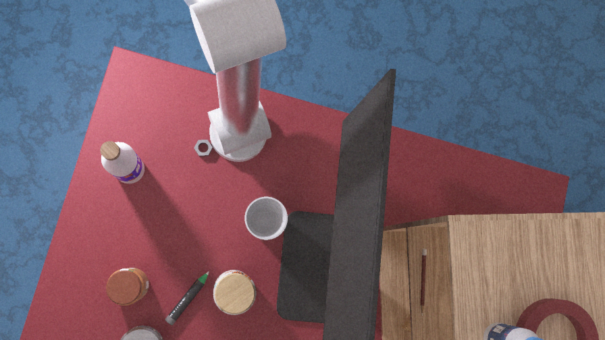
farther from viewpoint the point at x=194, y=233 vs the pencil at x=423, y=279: the point at x=194, y=233
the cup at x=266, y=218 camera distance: 1.29 m
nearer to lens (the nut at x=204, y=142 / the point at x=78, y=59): the nut at x=204, y=142
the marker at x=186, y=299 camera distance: 1.23 m
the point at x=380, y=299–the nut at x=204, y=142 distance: 0.48 m
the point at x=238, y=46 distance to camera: 0.77 m
